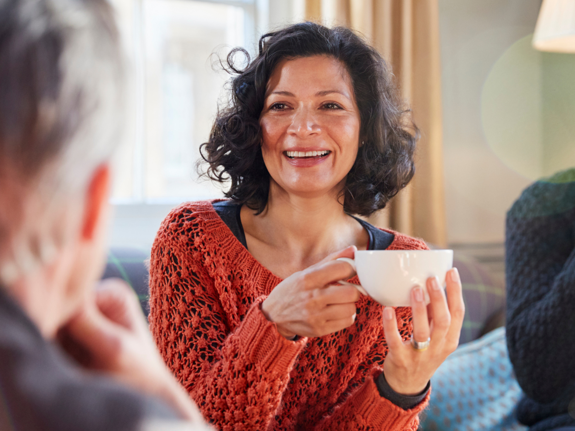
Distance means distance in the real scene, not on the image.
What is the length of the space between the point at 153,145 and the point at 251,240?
81cm

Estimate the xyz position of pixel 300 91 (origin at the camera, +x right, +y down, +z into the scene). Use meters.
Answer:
(0.02, -0.17, 0.74)

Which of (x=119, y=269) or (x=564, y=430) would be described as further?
(x=119, y=269)

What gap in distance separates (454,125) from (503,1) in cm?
46

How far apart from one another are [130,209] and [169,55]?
2.61 ft

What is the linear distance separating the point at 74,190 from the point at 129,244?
3.88ft

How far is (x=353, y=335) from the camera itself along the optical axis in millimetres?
823

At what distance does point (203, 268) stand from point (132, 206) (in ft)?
1.13

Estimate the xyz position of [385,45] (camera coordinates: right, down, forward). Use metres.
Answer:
(0.31, -0.53, 1.67)

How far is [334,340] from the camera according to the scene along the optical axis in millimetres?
809

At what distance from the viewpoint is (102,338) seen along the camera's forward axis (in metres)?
0.22

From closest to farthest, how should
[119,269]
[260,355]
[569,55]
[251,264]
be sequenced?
1. [260,355]
2. [251,264]
3. [119,269]
4. [569,55]

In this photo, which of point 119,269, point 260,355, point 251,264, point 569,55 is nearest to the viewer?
point 260,355

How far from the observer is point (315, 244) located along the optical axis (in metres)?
0.83

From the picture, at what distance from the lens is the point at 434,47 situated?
1.73 m

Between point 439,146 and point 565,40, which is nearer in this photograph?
point 565,40

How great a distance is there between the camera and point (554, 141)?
177 cm

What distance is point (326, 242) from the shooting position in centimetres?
83

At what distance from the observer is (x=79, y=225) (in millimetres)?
206

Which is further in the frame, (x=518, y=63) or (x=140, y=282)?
(x=518, y=63)

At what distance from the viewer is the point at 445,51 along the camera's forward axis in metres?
1.89

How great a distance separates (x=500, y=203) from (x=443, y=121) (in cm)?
37

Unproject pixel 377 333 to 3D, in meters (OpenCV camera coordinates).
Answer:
(0.14, 0.18, 0.82)
